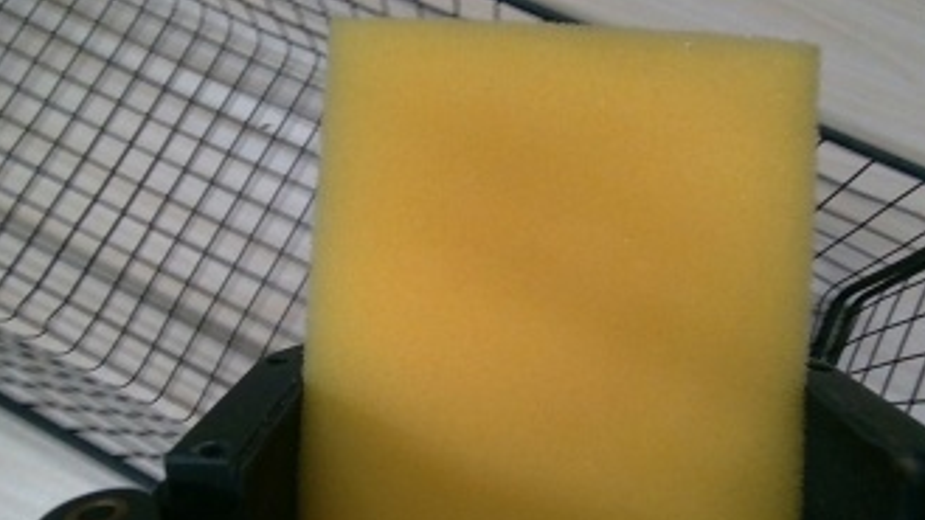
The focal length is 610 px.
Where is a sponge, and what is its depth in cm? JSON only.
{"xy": [558, 366], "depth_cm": 7.9}
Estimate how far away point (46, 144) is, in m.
0.241
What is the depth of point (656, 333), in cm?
7.9
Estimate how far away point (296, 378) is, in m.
0.083
